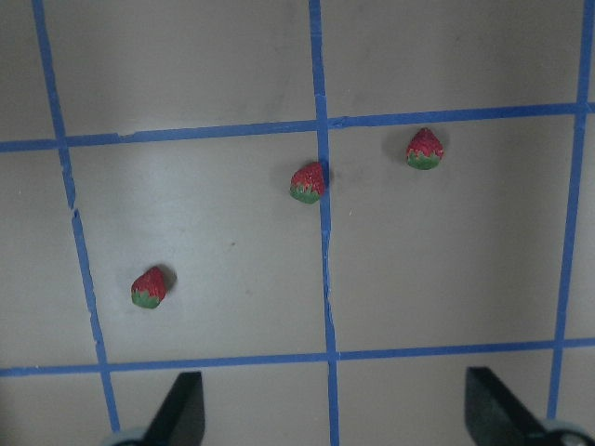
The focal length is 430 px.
fingertip plane to the strawberry at pixel (424, 150):
23 cm
the strawberry at pixel (424, 150) lateral offset relative to the gripper:
Right: 9 cm
Wrist camera up/down from the gripper's centerline toward the strawberry at pixel (424, 150):
Up
